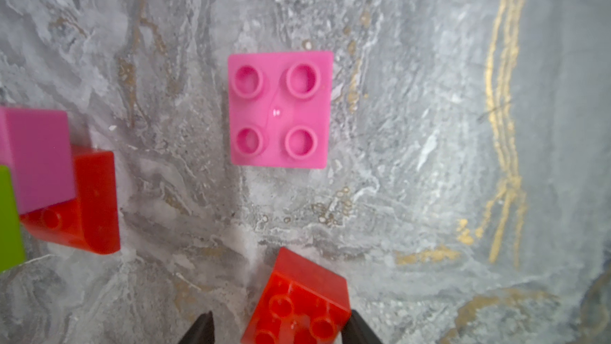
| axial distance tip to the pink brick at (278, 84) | 1cm |
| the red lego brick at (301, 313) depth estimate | 8cm |
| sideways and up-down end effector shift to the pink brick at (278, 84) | 0cm left, 8cm up |
